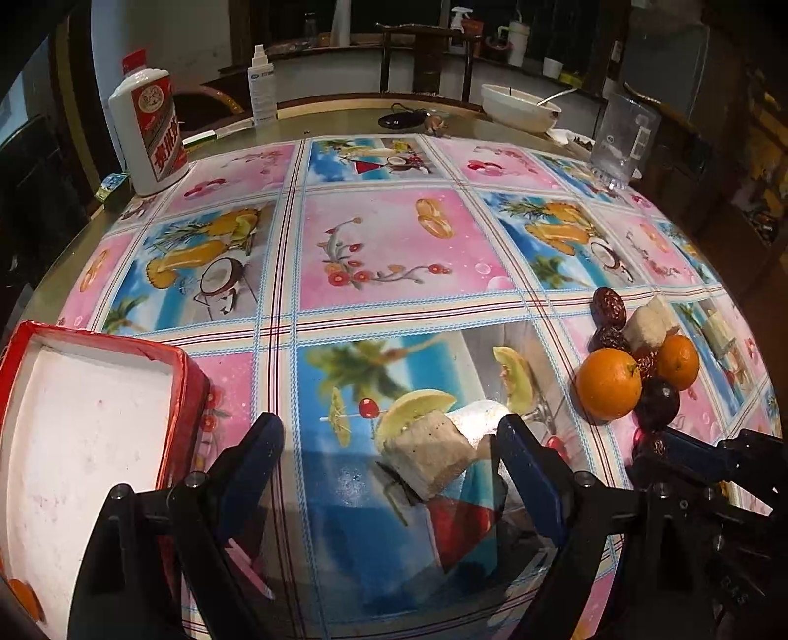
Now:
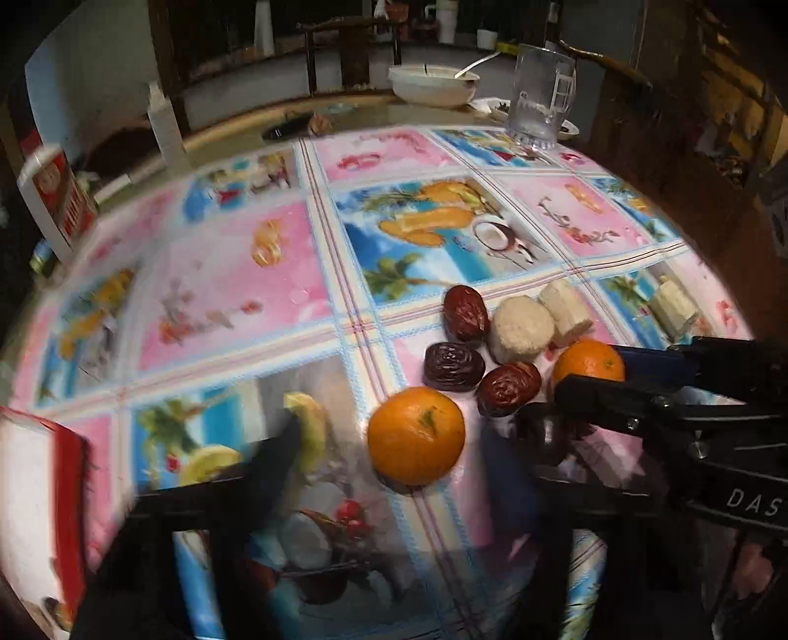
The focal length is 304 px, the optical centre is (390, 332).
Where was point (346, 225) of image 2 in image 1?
[500, 220]
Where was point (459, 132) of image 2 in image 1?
[553, 160]
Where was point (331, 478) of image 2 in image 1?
[540, 418]
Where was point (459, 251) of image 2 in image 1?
[586, 262]
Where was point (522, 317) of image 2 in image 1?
[647, 319]
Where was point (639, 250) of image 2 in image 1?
[693, 287]
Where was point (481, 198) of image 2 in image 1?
[590, 223]
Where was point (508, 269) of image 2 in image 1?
[618, 282]
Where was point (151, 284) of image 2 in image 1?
[297, 227]
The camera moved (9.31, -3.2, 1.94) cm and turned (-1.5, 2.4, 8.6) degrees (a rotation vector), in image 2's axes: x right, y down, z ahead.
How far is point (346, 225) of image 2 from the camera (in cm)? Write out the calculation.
Match in image 1: (500, 220)
Lens distortion: too large to triangulate
Depth ≈ 19.9 cm
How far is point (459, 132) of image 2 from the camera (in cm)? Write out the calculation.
Match in image 1: (553, 160)
Lens distortion: too large to triangulate
Depth ≈ 32.7 cm
